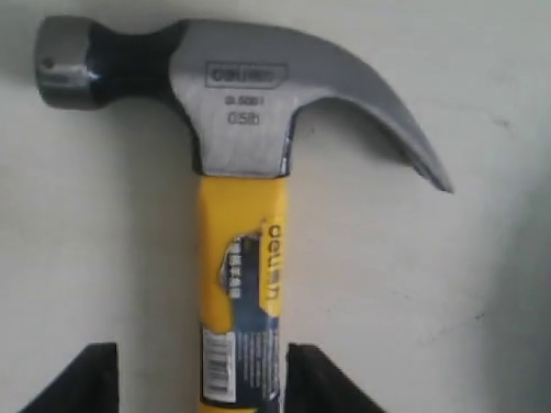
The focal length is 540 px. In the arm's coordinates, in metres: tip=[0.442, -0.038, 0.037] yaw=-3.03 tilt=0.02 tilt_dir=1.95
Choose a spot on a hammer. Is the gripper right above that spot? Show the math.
Hammer: pixel (236, 79)
Where the gripper would land: (206, 304)
Offset right in the image ~ 0.006 m
Offset up in the image ~ 0.062 m
Image right, in the arm's axes = (cos(yaw), sin(yaw)) = (cos(-3.03), sin(-3.03)) = (-0.994, -0.111)
Image up, in the arm's axes = (-sin(yaw), cos(yaw)) = (0.111, -0.994)
Move = offset right * image right + offset up * image up = 0.006 * (-0.994, -0.111) + 0.062 * (0.111, -0.994) = (0.001, -0.062) m
Goal = tip + move = (0.442, -0.038) + (0.001, -0.062) = (0.443, -0.100) m
Length of the move = sqrt(0.001**2 + (-0.062)**2) = 0.062 m
Lined up (within 0.02 m)? 0.062 >= 0.02, so no
